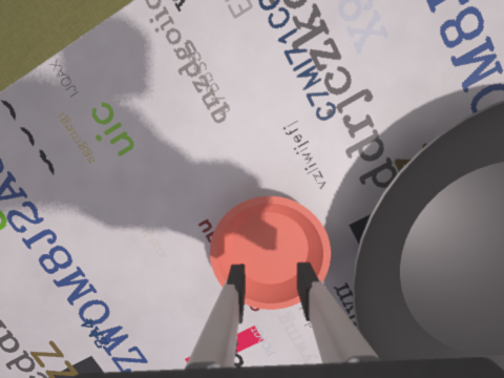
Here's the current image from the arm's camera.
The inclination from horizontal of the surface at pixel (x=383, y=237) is 30°.
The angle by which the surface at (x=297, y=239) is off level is 0°.
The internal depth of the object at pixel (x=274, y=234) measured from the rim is 1 cm.
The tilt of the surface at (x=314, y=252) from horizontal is 46°.
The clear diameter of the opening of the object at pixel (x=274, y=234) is 7 cm.
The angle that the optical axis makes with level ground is 79°.
